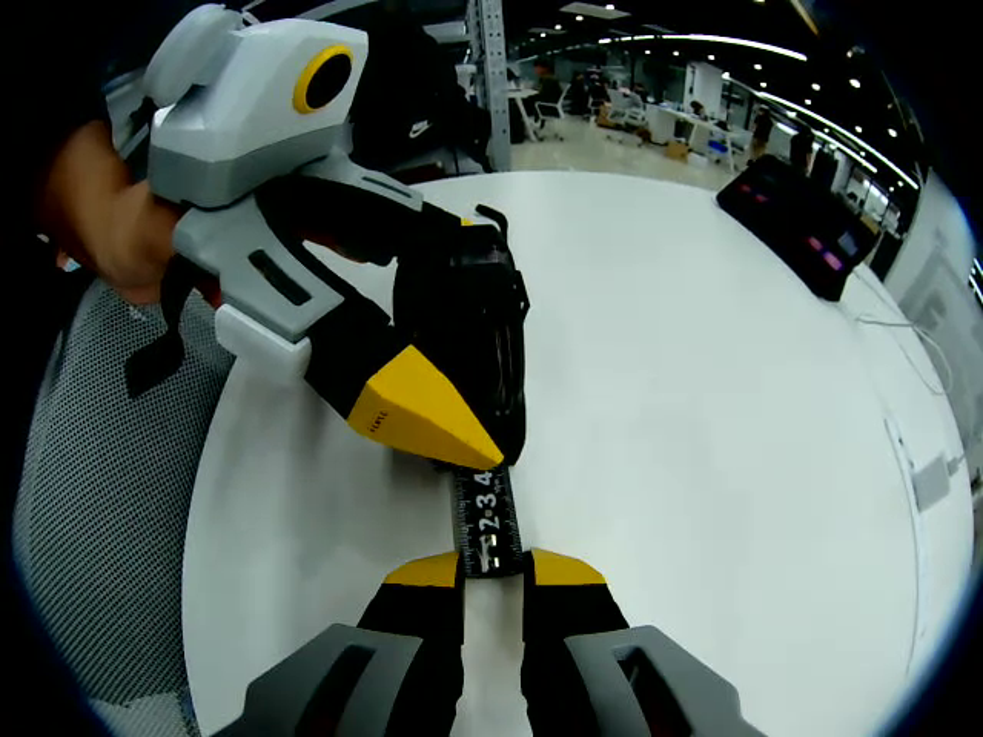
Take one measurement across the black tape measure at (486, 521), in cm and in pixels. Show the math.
Real size ~ 2.3 cm
Edges: (455, 524), (517, 520)
Apparent size = sqrt((517 - 455)**2 + (524 - 520)**2) = 62 px
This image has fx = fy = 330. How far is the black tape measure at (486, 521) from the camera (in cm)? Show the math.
Depth = focal length * real size / apparent size = 330 * 2.3 / 62 = 12.2 cm
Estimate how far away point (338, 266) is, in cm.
27.2
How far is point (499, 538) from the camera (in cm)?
11.1
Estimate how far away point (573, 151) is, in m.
2.43
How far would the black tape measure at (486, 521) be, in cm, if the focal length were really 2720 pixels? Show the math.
Depth = focal length * real size / apparent size = 2720 * 2.3 / 62 = 100.9 cm
